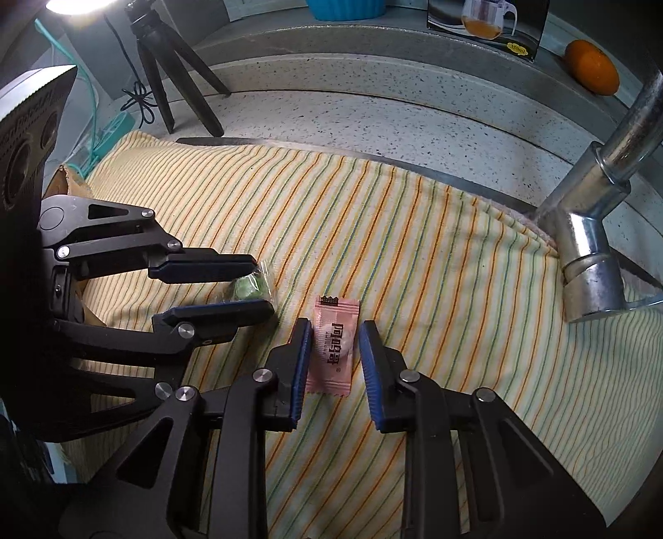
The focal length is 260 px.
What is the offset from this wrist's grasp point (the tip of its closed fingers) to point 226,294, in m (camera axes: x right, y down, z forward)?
(-0.063, -0.018, 0.011)

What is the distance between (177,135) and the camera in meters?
0.270

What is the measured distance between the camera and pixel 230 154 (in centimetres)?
19.2

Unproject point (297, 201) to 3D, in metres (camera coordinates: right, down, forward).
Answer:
(-0.022, -0.039, 0.158)

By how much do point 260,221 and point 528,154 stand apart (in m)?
0.265

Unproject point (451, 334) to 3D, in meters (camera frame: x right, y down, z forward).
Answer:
(0.060, 0.036, 0.116)

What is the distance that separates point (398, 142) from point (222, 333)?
0.680ft

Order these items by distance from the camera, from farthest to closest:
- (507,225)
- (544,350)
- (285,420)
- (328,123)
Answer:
(328,123)
(507,225)
(544,350)
(285,420)

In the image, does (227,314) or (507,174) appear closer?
(227,314)

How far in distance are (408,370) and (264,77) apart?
0.336 meters

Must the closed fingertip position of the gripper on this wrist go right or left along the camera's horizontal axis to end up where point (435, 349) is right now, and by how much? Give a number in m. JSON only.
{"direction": "right", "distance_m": 0.050}

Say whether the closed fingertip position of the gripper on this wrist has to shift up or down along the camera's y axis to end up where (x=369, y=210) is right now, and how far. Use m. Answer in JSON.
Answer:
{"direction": "up", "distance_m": 0.068}

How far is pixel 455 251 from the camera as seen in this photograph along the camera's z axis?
0.131 m

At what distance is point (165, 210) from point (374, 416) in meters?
0.204

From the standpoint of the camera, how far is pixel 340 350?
0.119m

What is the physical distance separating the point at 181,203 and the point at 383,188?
0.506 feet

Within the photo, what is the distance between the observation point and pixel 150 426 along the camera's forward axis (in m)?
0.047

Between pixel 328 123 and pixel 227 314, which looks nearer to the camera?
pixel 227 314

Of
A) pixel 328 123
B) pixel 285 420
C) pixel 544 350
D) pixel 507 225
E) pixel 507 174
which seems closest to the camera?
pixel 285 420

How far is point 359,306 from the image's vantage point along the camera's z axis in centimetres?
12.7

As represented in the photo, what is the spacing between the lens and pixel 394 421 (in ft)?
0.211

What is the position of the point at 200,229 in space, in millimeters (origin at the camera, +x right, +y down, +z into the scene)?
(-93, -23, 161)

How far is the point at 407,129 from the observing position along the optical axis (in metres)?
0.214

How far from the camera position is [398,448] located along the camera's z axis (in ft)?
0.327

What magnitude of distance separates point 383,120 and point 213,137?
192 millimetres

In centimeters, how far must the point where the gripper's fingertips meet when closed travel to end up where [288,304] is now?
2.9
